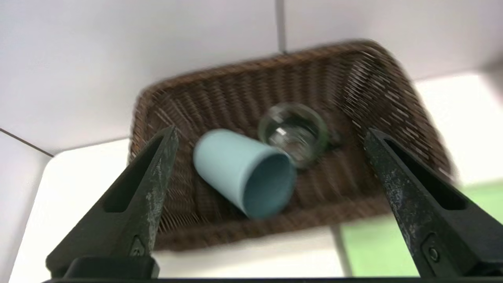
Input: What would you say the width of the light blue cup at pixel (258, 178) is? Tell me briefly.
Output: 0.067 m wide.
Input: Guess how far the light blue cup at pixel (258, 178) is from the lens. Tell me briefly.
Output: Roughly 0.287 m.
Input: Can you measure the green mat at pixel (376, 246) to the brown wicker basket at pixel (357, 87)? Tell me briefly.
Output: Approximately 0.191 m.
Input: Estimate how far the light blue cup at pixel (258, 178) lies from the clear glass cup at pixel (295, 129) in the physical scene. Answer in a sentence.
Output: My estimate is 0.085 m.
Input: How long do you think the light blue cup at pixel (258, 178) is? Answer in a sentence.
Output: I'd say 0.120 m.
